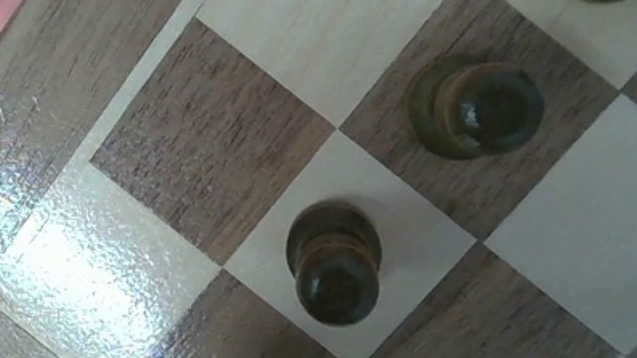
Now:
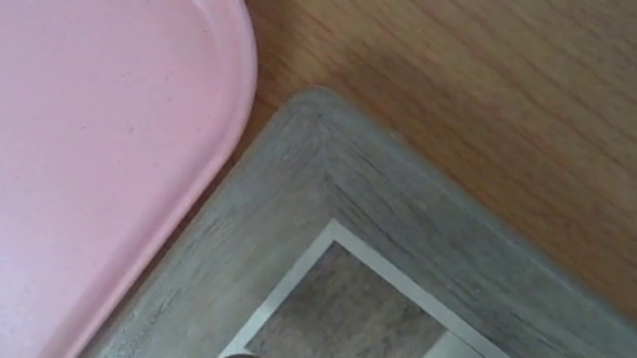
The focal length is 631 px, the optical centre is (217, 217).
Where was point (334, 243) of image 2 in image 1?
out of view
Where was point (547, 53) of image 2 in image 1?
out of view
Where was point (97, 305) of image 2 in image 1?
out of view
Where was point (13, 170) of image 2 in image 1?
out of view
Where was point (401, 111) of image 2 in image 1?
out of view
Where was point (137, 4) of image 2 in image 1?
out of view
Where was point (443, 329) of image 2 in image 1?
out of view
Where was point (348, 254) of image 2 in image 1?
out of view
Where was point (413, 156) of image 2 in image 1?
out of view
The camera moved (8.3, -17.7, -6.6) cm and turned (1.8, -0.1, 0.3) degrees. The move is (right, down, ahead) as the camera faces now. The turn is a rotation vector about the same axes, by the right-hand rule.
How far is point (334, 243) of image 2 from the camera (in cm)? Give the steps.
Same point in image 1: out of view, so can't triangulate
Depth: about 13.1 cm
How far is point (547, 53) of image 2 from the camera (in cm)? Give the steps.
Same point in image 1: out of view, so can't triangulate
Depth: about 14.1 cm
